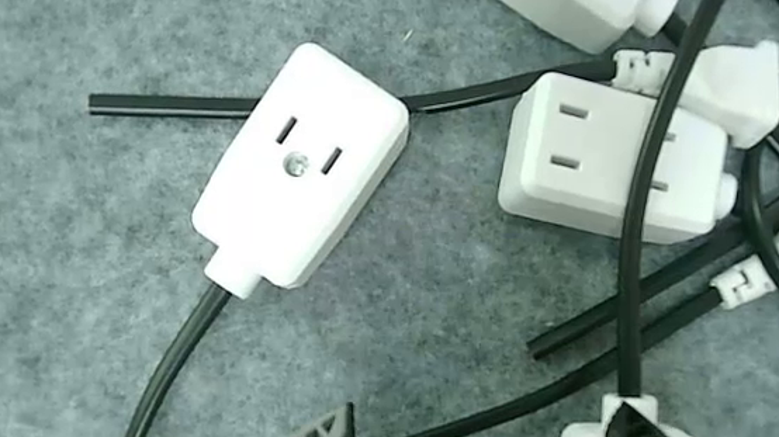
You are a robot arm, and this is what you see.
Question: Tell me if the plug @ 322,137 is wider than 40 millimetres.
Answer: no

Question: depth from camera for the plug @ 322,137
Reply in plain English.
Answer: From where the picture was taken, the plug @ 322,137 is about 11.8 centimetres away.

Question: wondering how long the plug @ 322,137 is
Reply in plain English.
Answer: The real-world length of the plug @ 322,137 comes to approximately 4.7 centimetres.

